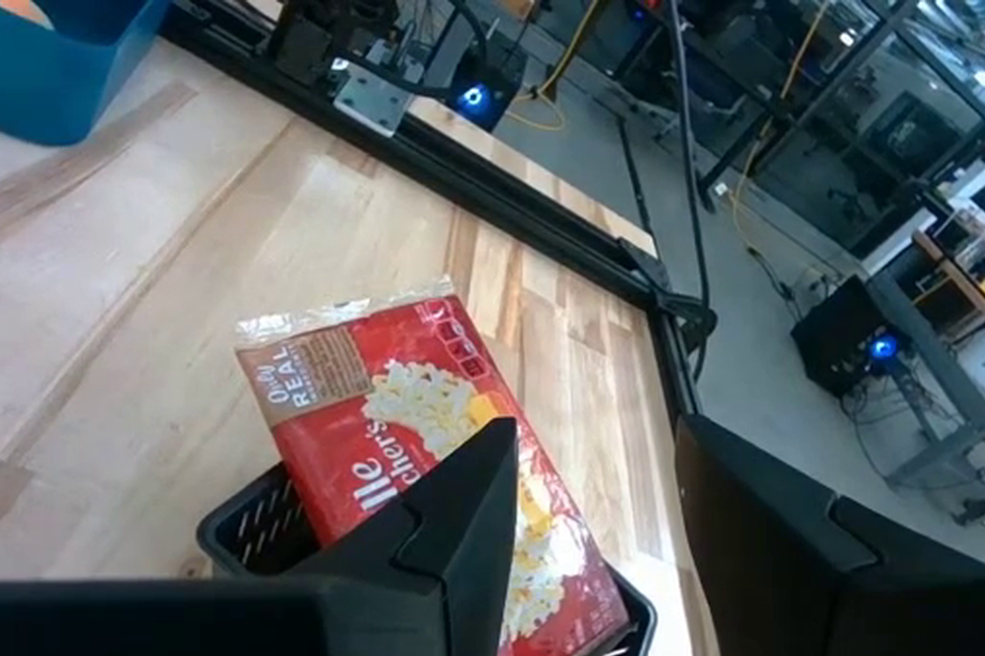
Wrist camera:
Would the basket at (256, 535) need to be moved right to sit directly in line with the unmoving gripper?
yes
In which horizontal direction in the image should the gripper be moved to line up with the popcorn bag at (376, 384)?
left
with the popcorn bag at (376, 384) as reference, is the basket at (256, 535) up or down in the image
down
